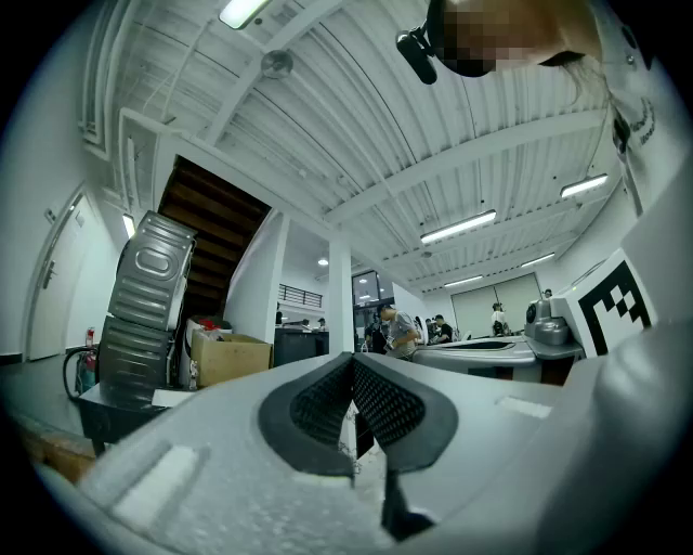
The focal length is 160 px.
### Judge whether pixel (469, 304) lies more than 7.9 metres away from the camera.
no

### Is pixel (446, 217) more in the foreground than pixel (269, 335)?
no

### camera to pixel (262, 369) distance pls
1.07 metres

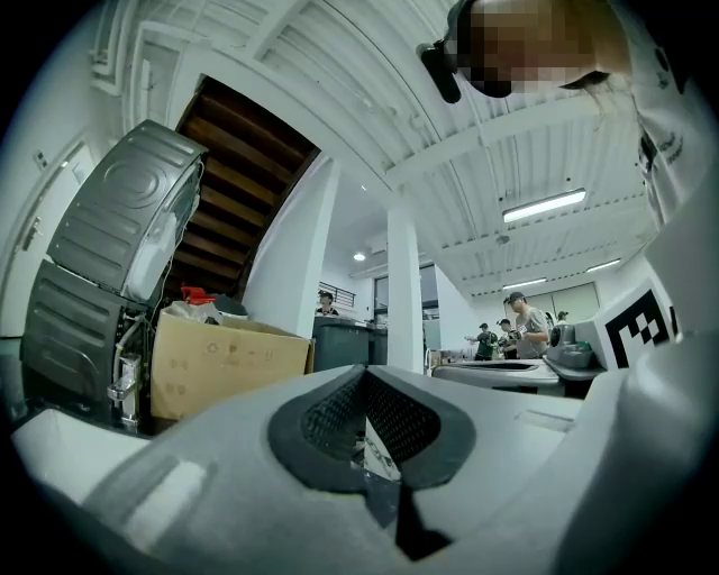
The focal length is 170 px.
### Judge whether pixel (418, 361) lies more than 0.65 metres away from the camera.
yes

### Is pixel (282, 274) more in the foreground than pixel (243, 292)?
yes

### camera to pixel (231, 259) distance pls
1.69 metres

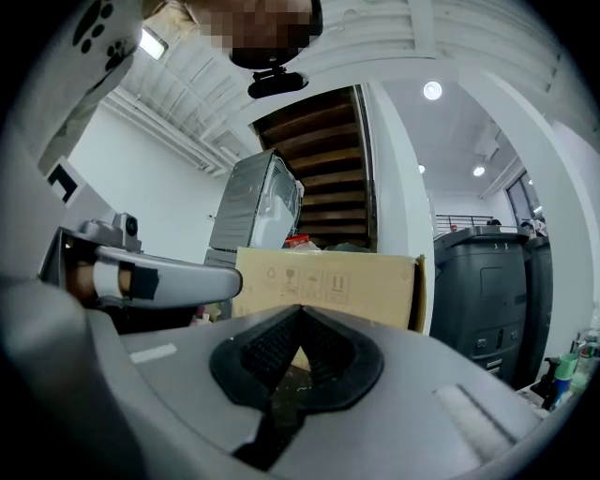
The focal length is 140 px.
### Judge whether pixel (190, 229) lies more than 5 metres away from the camera.
no

### Is pixel (229, 270) more in the foreground than pixel (223, 164)?
yes

### camera to pixel (360, 310) distance pls
0.27 metres

